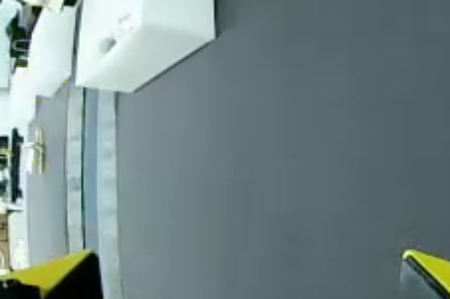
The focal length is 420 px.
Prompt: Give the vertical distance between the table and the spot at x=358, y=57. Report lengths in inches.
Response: 0.0 inches

